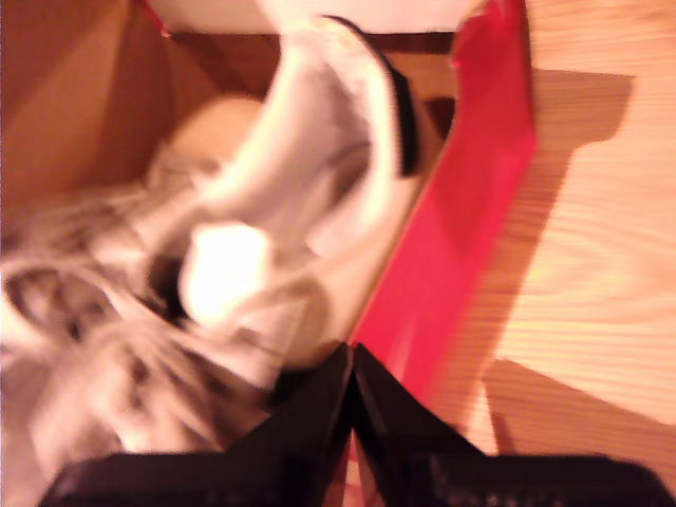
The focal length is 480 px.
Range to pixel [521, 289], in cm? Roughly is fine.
21 centimetres.
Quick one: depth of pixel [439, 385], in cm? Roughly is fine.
Roughly 20 centimetres from the viewpoint.
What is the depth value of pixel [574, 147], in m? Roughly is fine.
Around 0.23 metres.
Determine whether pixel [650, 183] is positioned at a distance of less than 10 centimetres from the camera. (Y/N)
N
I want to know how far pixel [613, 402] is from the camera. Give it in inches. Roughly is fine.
Looks like 7 inches.
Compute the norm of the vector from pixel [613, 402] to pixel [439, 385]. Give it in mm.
Straight line: 64 millimetres.
